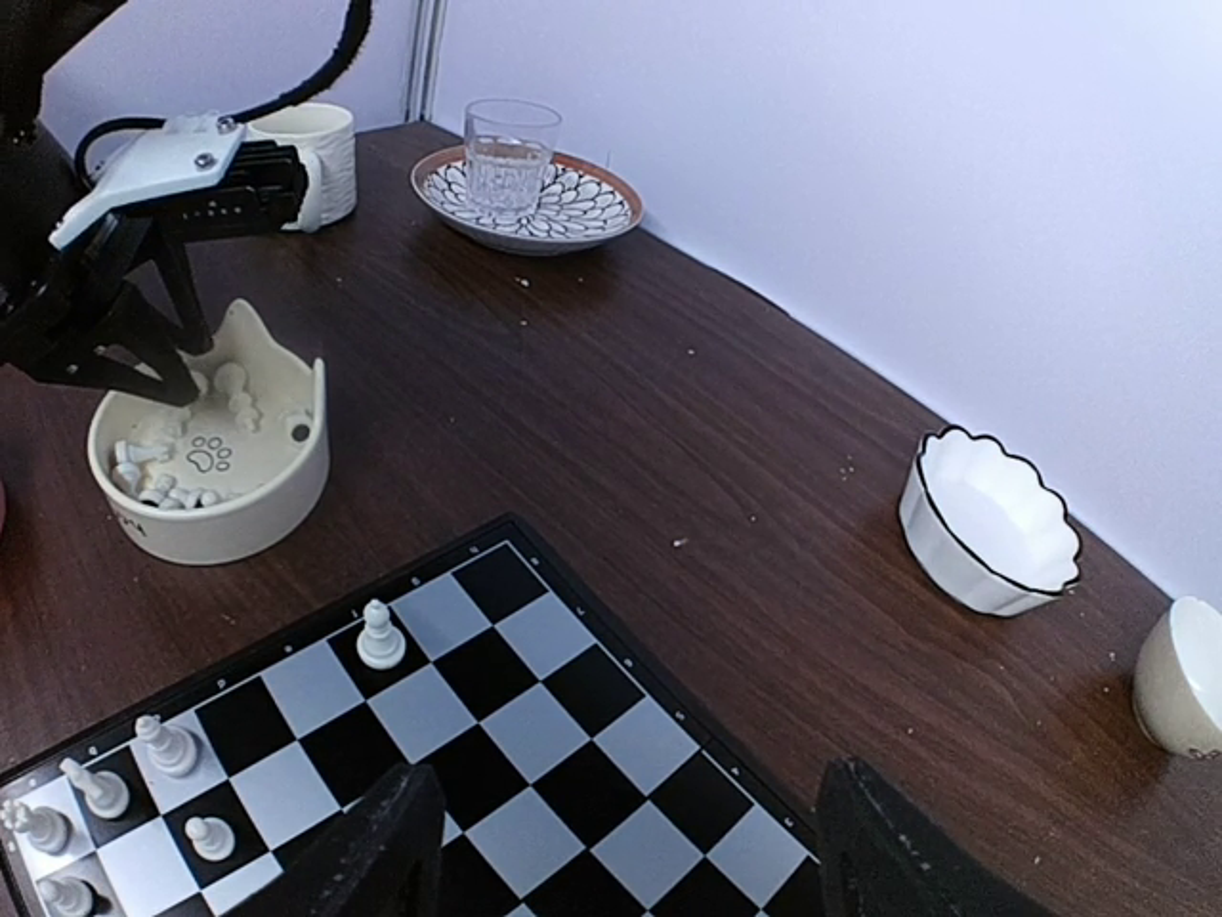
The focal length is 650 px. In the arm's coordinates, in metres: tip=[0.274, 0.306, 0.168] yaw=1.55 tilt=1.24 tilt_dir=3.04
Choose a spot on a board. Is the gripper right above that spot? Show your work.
Board: at (600, 797)
Going straight down, the gripper lands at: (539, 905)
Error right in the picture ≈ 0.021 m
Error up in the picture ≈ 0.043 m
Picture right, in the arm's axes = (cos(yaw), sin(yaw)) = (cos(1.55), sin(1.55)) = (0.021, 1.000)
Picture up, in the arm's axes = (-sin(yaw), cos(yaw)) = (-1.000, 0.021)
Move = error right × picture right + error up × picture up = 0.021 × (0.021, 1.000) + 0.043 × (-1.000, 0.021) = (-0.043, 0.022) m
Goal = tip + move = (0.274, 0.306) + (-0.043, 0.022) = (0.231, 0.328) m
Length of the move = √((-0.043)² + 0.022²) = 0.048 m
Lined up (within 0.02 m)? 0.048 ≥ 0.02, so no
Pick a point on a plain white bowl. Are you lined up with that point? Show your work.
Plain white bowl: at (990, 533)
Going straight down, the gripper lands at: (539, 905)
Error right in the picture ≈ 0.296 m
Error up in the picture ≈ 0.223 m
Picture right, in the arm's axes = (cos(yaw), sin(yaw)) = (cos(1.55), sin(1.55)) = (0.021, 1.000)
Picture up, in the arm's axes = (-sin(yaw), cos(yaw)) = (-1.000, 0.021)
Move = error right × picture right + error up × picture up = 0.296 × (0.021, 1.000) + 0.223 × (-1.000, 0.021) = (-0.217, 0.301) m
Goal = tip + move = (0.274, 0.306) + (-0.217, 0.301) = (0.057, 0.607) m
Length of the move = √((-0.217)² + 0.301²) = 0.371 m
Lined up (within 0.02 m)? 0.371 ≥ 0.02, so no
